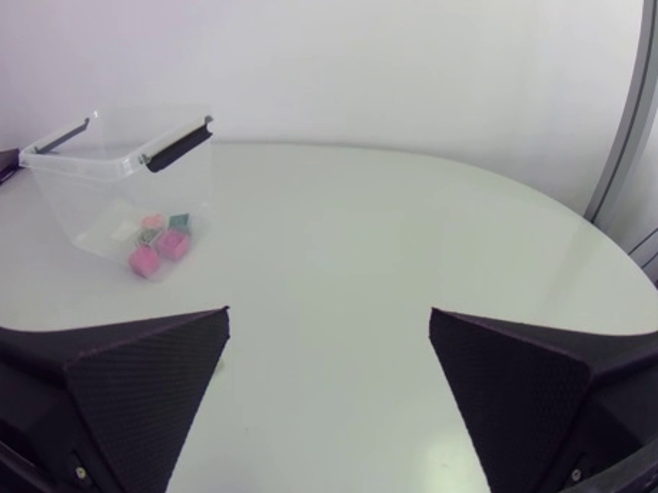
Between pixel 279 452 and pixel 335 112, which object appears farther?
pixel 335 112

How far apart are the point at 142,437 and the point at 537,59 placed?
83.4 cm

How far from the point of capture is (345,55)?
0.586 meters

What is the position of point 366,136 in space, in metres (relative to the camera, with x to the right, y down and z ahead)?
(0.085, -0.249, 0.703)

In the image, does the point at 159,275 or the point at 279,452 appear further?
the point at 159,275

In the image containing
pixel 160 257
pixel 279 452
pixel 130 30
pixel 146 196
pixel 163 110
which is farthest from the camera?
pixel 130 30

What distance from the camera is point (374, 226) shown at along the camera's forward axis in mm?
477

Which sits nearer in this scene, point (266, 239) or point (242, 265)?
point (242, 265)

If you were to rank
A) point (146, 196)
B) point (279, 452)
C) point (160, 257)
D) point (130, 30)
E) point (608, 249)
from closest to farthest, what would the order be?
1. point (279, 452)
2. point (146, 196)
3. point (160, 257)
4. point (608, 249)
5. point (130, 30)

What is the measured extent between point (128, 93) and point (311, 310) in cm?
72.8

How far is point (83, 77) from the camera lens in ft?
1.978

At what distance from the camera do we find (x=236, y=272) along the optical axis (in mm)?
396

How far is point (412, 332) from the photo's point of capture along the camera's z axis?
0.334 meters

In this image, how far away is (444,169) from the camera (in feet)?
2.105

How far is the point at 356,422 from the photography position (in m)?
0.257

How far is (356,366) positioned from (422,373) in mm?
66

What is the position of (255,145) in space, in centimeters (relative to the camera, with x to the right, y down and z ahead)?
(-16.8, -23.0, 70.2)

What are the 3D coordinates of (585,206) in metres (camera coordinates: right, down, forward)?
(0.775, -0.113, 0.754)

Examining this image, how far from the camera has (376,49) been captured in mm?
573

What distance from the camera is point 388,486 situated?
0.209 metres

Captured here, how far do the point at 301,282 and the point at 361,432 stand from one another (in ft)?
0.630

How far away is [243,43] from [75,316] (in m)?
0.599

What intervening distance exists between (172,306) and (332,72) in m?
0.545
